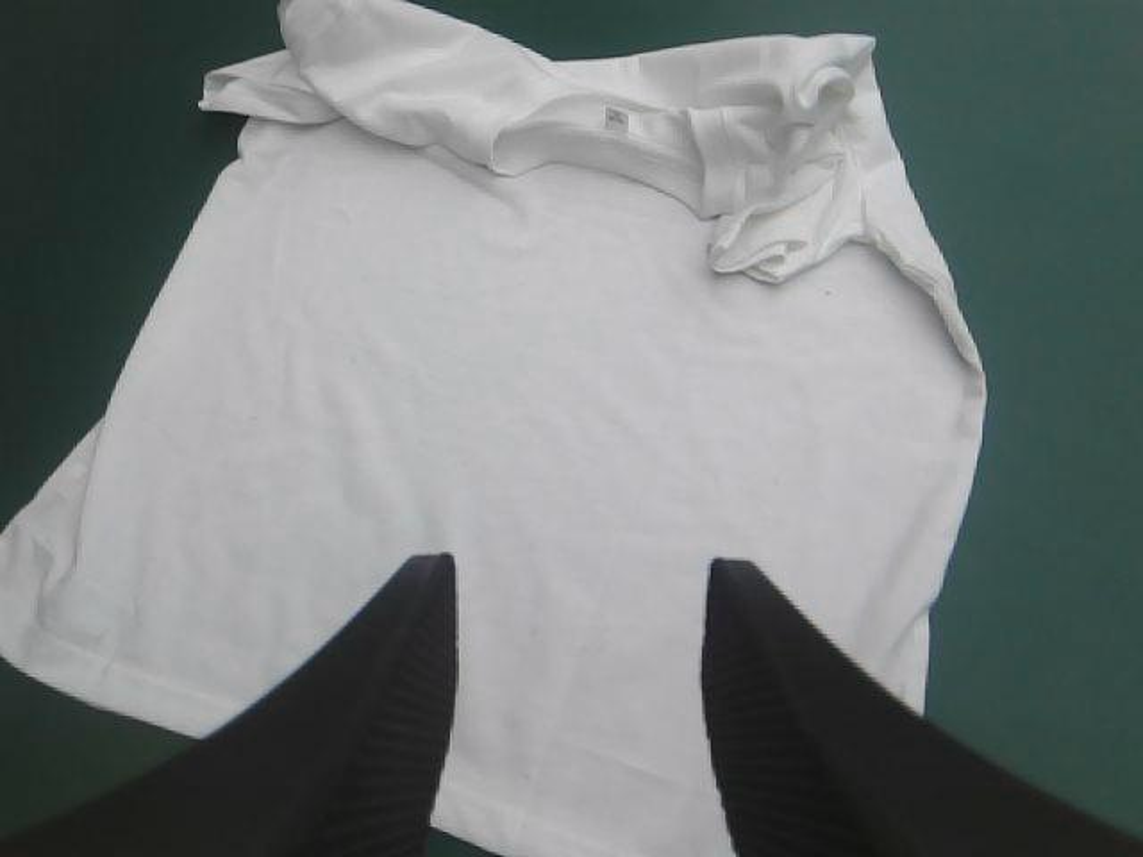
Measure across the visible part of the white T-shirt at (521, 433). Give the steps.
True size ≈ 49.7 cm
Opposite edges: (109, 402), (973, 468)
Apparent size = sqrt((973 - 109)^2 + (468 - 402)^2) = 867 px
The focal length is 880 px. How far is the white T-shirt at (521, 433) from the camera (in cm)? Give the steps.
Depth = focal length * true size / apparent size = 880 * 49.7 / 867 = 50.4 cm
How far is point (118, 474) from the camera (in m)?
0.52
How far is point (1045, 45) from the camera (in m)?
0.57
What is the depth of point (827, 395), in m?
0.48
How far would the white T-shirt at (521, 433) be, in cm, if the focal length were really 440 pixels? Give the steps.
Depth = focal length * true size / apparent size = 440 * 49.7 / 867 = 25.2 cm
